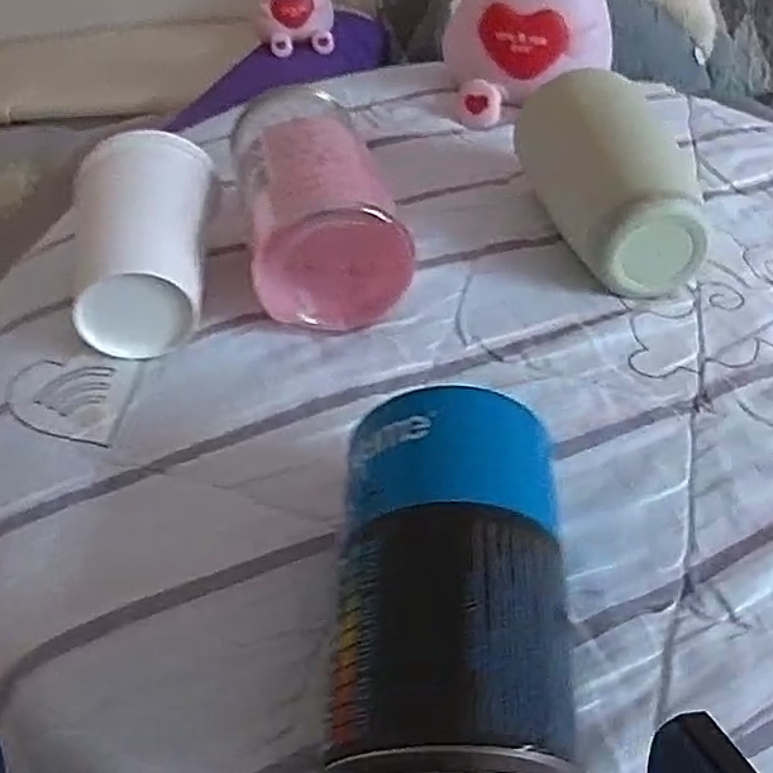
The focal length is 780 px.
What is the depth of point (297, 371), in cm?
32.2
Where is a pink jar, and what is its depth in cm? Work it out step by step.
Position in the image: (334, 254)
Edge pixels: (250, 220), (390, 197)
Size in the image = sqrt((390 - 250)^2 + (220 - 197)^2) = 142 px
Actual size: about 5.8 cm
Depth = focal length * actual size / size in the image = 780 * 5.8 / 142 = 31.9 cm
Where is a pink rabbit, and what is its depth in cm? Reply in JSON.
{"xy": [530, 14], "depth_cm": 41.1}
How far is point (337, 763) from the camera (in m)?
0.17
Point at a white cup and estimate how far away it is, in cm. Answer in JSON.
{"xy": [144, 186], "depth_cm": 32.3}
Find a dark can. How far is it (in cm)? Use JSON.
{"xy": [453, 716], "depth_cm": 16.6}
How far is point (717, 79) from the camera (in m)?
0.84
